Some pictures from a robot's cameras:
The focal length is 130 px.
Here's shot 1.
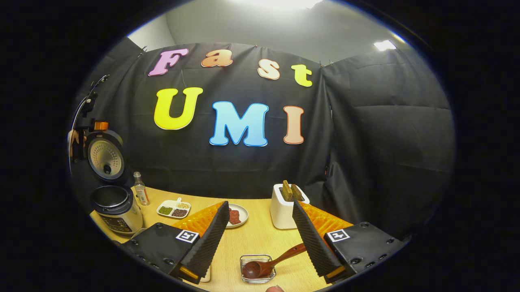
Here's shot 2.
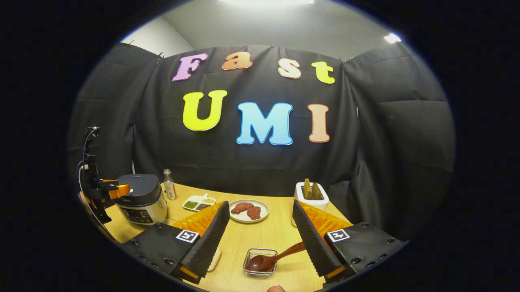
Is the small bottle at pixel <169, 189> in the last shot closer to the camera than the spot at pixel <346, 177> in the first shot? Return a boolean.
true
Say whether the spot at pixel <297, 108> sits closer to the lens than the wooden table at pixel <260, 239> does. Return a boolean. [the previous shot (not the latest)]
false
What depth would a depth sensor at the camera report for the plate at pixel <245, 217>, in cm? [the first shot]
50.6
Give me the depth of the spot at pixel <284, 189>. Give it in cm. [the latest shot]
88.5
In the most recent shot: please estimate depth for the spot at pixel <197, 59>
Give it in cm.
77.5
